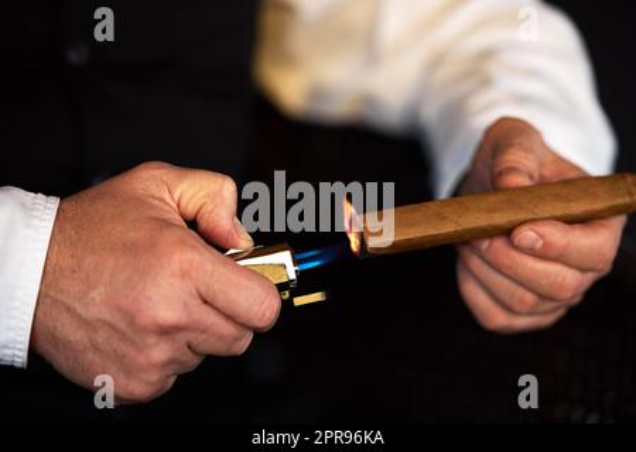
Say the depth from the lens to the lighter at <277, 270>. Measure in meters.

The z-distance from the camera to the lighter at <277, 270> is 0.495 m.

